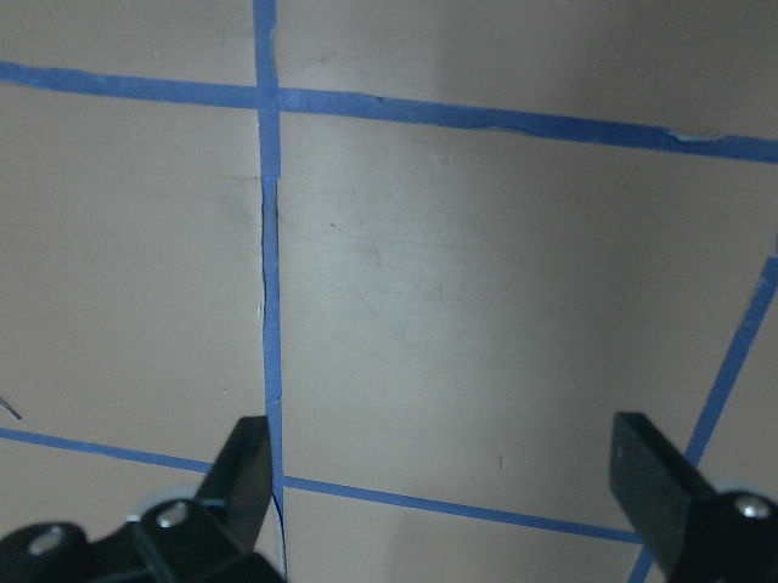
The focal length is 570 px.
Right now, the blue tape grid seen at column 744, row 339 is 19.8 centimetres from the gripper tips.
